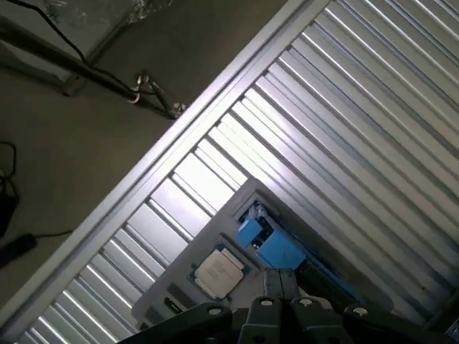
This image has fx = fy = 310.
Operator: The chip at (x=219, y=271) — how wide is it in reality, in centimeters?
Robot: around 5.0 centimeters
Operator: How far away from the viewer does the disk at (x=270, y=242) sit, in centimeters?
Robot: around 19.4 centimeters
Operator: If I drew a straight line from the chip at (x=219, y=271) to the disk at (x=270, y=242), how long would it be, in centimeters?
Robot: around 15.8 centimeters
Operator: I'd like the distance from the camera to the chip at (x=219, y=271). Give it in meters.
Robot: around 0.329 meters
